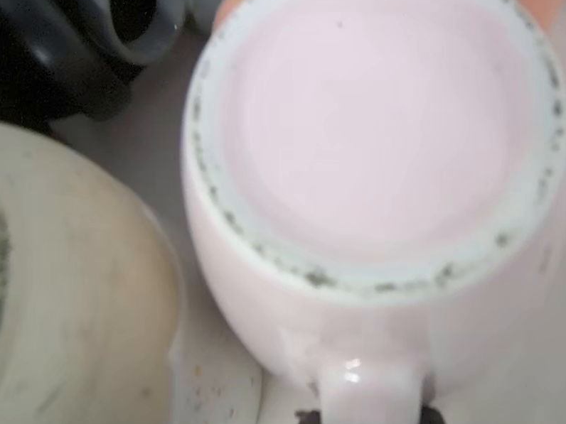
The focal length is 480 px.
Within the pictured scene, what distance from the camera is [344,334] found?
6.5 cm

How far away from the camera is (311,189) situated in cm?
6.5

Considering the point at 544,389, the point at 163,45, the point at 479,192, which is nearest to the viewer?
the point at 479,192

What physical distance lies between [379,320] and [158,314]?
48 millimetres

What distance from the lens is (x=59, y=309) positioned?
0.264 feet

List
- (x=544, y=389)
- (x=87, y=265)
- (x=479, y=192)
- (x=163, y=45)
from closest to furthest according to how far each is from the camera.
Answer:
1. (x=479, y=192)
2. (x=87, y=265)
3. (x=544, y=389)
4. (x=163, y=45)

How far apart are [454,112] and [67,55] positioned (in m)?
0.13

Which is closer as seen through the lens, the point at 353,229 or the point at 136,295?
the point at 353,229

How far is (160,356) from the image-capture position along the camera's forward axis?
0.09m

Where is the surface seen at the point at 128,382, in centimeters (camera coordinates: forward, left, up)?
(8.7, 2.4, -2.6)

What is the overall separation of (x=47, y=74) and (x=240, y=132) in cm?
11.2

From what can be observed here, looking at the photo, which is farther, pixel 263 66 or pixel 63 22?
pixel 63 22

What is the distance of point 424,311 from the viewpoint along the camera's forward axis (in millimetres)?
60

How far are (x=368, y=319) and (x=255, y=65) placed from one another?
37mm

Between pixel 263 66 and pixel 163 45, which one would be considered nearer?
pixel 263 66

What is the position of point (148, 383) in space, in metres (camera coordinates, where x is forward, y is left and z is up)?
(0.091, 0.022, -0.027)

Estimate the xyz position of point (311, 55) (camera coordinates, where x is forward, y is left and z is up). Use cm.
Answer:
(6.9, -0.4, 2.2)

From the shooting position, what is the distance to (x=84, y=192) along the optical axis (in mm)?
95

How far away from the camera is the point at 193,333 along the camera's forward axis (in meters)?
0.10

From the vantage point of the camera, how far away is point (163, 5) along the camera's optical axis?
0.610 feet

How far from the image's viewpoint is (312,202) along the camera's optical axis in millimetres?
64

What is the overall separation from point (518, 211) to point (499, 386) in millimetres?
102
